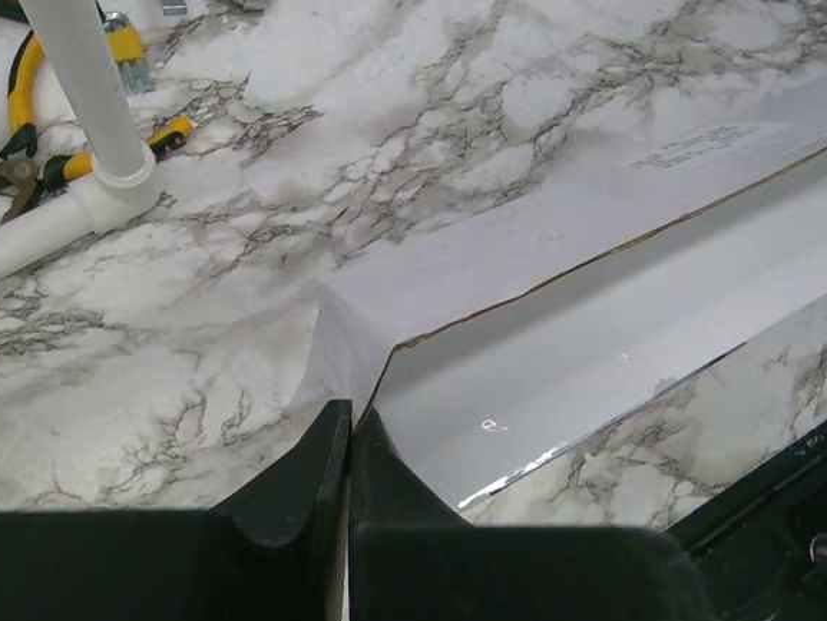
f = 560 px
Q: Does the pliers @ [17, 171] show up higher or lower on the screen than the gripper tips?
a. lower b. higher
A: b
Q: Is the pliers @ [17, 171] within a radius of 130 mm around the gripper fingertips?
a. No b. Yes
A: a
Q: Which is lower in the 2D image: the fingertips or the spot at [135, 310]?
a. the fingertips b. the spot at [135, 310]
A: a
